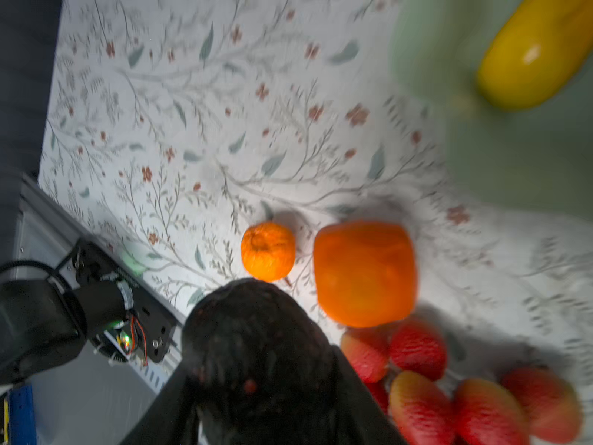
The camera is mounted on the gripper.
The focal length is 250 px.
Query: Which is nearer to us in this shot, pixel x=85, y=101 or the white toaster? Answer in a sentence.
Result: This image doesn't seem to have a white toaster in it.
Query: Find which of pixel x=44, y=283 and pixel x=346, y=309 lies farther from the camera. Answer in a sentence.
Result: Of the pair pixel x=44, y=283 and pixel x=346, y=309, the one farther out is pixel x=44, y=283.
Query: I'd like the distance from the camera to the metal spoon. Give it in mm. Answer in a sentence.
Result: There isn't a metal spoon in this view.
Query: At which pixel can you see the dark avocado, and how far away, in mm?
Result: x=255, y=347, 65 mm
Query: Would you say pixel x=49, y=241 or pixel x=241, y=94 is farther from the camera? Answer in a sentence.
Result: Comparing pixel x=241, y=94 and pixel x=49, y=241, the more distant object is pixel x=49, y=241.
